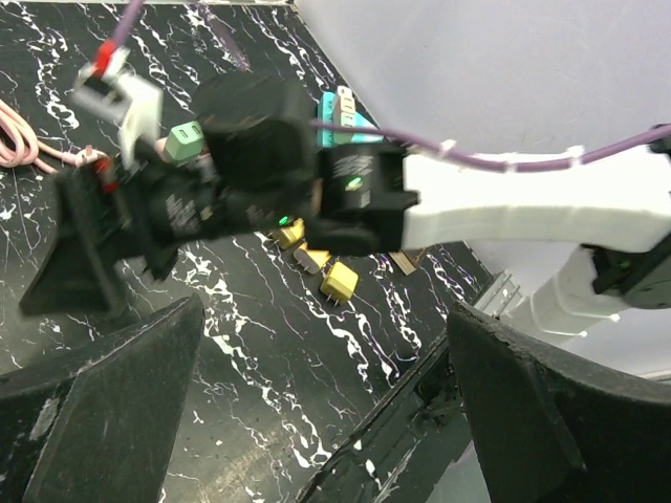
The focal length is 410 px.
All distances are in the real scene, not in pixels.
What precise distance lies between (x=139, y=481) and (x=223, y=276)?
1.379 ft

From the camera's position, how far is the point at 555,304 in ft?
1.35

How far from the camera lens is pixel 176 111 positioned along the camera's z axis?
1.918 ft

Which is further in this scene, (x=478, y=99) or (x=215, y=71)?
(x=478, y=99)

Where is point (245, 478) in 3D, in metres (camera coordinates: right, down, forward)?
(-0.085, 0.233, 0.424)

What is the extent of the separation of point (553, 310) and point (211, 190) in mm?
353

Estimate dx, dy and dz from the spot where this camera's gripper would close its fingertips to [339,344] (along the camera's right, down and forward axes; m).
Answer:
(0.017, 0.103, 0.409)

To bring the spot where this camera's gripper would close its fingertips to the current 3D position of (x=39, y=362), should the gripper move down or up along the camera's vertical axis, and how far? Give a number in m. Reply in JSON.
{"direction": "down", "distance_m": 0.081}

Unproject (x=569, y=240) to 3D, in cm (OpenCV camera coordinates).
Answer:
(17.7, -1.0, 29.8)

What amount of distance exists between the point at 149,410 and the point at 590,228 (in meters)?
0.30

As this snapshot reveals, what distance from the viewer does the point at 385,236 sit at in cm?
29.6

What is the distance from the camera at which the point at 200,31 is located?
2.246 feet

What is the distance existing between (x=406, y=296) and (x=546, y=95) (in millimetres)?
404

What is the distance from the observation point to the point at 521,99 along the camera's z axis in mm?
697

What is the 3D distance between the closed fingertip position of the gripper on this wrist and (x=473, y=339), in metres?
0.05

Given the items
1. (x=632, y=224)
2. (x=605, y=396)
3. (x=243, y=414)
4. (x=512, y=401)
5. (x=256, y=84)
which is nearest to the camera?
(x=605, y=396)

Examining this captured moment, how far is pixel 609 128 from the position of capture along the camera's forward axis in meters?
0.63

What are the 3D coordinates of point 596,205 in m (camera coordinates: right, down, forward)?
(0.178, -0.032, 0.270)

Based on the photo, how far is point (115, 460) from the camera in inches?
3.53

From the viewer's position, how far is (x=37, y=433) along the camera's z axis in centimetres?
6.5

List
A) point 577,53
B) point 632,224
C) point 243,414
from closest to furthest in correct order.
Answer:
point 632,224
point 243,414
point 577,53

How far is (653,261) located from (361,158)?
0.725 ft

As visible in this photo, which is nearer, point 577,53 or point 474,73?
point 577,53

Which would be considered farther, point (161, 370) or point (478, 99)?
point (478, 99)

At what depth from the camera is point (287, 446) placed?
46.1cm

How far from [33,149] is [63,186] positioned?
25.3 cm

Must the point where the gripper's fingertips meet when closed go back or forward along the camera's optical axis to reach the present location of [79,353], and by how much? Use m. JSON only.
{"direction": "back", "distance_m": 0.057}
